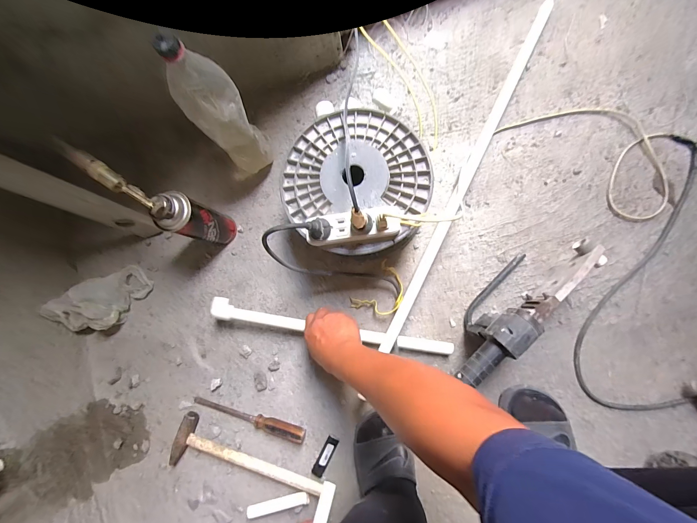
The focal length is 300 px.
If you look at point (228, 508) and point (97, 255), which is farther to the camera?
point (97, 255)

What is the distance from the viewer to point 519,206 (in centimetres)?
58.9

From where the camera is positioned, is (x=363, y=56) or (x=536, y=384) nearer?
(x=536, y=384)

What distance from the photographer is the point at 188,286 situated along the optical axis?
2.160 feet

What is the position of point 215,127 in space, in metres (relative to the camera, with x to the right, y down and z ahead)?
(-0.210, -0.213, 0.480)

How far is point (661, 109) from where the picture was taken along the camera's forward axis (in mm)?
589

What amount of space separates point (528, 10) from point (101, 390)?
1218mm

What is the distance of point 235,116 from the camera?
0.476 meters

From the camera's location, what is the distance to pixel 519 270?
0.575m

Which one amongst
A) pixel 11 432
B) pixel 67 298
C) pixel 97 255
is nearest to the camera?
pixel 11 432

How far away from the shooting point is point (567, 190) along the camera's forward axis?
1.908 ft

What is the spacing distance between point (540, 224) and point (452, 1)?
0.518m

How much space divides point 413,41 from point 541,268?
54.0 centimetres

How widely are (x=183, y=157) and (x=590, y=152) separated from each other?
860mm

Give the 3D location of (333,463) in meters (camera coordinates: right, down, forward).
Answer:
(-0.030, 0.400, 0.602)

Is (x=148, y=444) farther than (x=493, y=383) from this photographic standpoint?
Yes

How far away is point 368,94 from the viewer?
2.136 feet

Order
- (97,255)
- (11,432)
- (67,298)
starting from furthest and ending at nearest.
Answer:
(97,255)
(67,298)
(11,432)

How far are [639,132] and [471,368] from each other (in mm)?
568

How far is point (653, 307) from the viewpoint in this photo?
0.551 metres

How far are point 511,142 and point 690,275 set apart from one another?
39.8 centimetres

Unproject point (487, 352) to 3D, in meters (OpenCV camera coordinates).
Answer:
(0.210, 0.137, 0.459)

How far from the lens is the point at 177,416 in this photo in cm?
64.1
